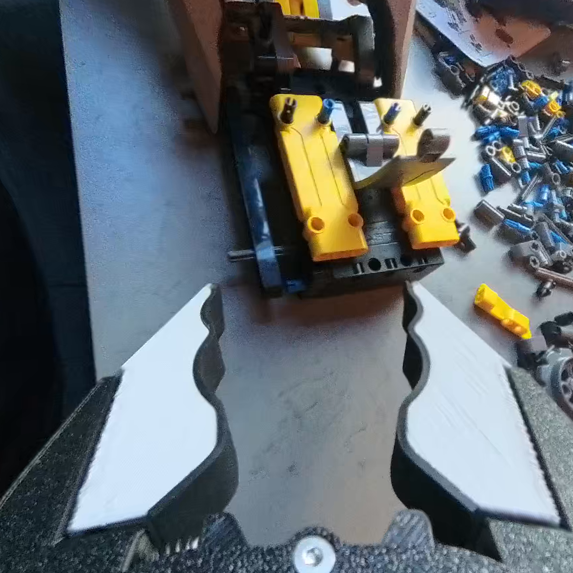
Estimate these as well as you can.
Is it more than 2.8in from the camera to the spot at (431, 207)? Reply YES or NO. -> YES
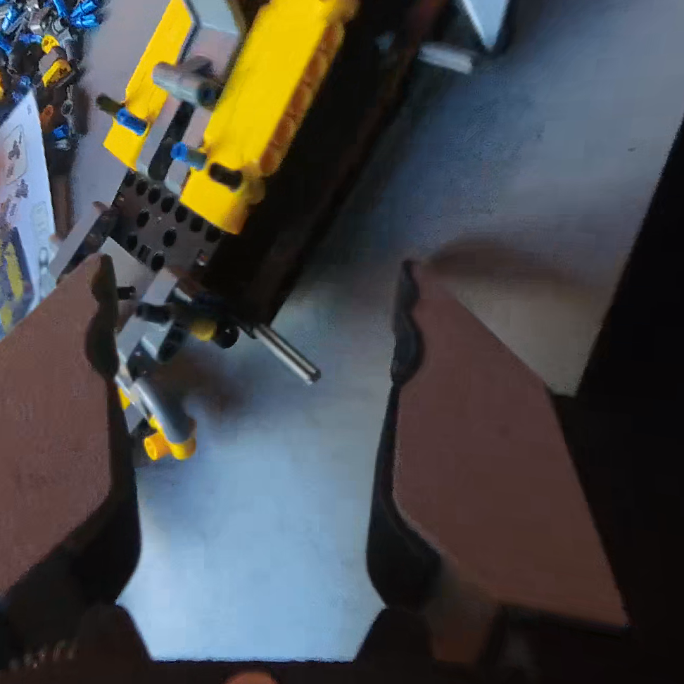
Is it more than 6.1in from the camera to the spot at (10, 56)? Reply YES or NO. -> YES
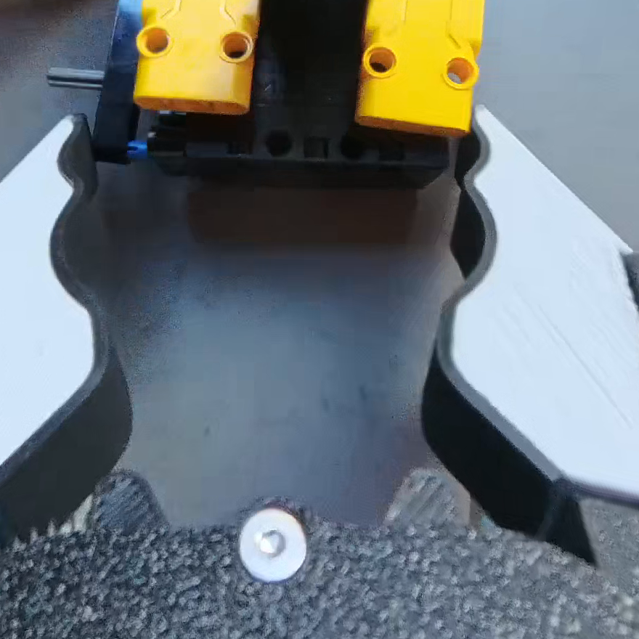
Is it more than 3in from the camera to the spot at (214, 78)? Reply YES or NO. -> YES
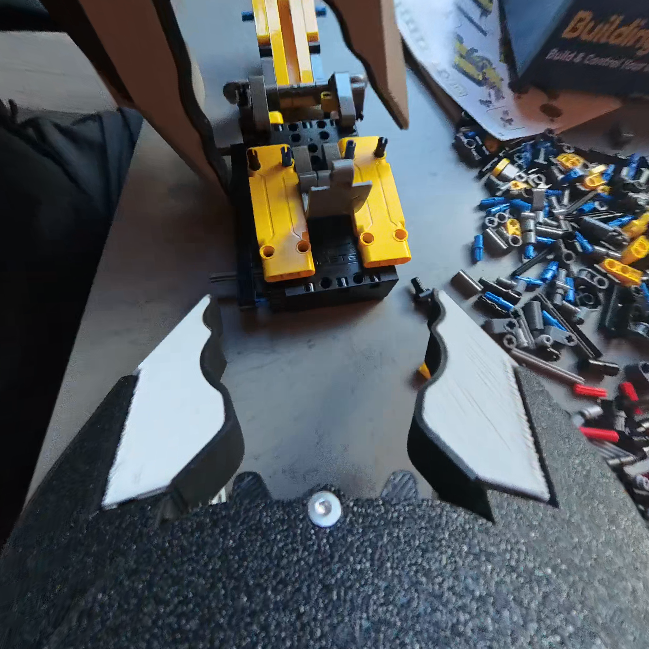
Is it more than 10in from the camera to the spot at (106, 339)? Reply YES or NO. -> NO
